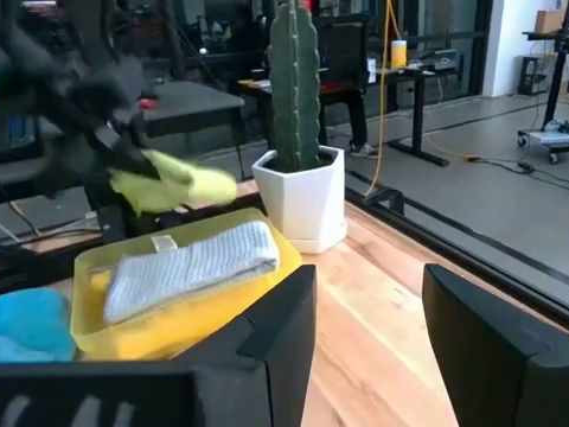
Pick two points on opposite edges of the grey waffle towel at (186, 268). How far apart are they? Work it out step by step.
Real size ≈ 19.9 cm
Edge pixels: (108, 294), (273, 240)
Size in pixels = sqrt((273 - 108)^2 + (294 - 240)^2) = 174 px
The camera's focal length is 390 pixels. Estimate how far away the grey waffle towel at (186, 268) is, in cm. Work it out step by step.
Depth = focal length * real size / size in pixels = 390 * 19.9 / 174 = 44.6 cm
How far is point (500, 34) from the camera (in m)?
4.870
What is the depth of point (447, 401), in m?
0.375
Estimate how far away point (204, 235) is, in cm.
55.7
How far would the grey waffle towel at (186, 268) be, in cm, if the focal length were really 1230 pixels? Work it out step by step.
Depth = focal length * real size / size in pixels = 1230 * 19.9 / 174 = 140.7 cm
